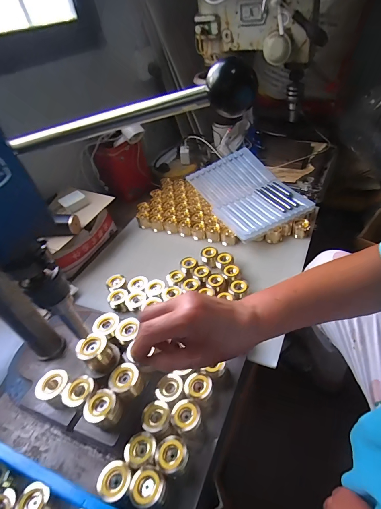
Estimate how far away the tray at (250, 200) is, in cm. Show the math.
Opposite edges: (187, 177), (315, 207)
Physical size ≈ 36.4 cm
Apparent size = √((315 − 187)² + (207 − 177)²) = 131 px
Focal length ≈ 290 px
Distance = focal length × physical size ÷ apparent size = 290 × 36.4 ÷ 131 = 80.6 cm
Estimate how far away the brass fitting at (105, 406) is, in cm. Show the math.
Opposite edges: (115, 394), (87, 422)
Physical size ≈ 5.3 cm
Apparent size = √((115 − 87)² + (422 − 394)²) = 40 px
Distance = focal length × physical size ÷ apparent size = 290 × 5.3 ÷ 40 = 38.4 cm
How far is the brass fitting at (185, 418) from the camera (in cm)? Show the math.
Opposite edges: (185, 399), (185, 433)
Physical size ≈ 4.8 cm
Apparent size = 433 − 399 = 34 px
Distance = focal length × physical size ÷ apparent size = 290 × 4.8 ÷ 34 = 40.9 cm
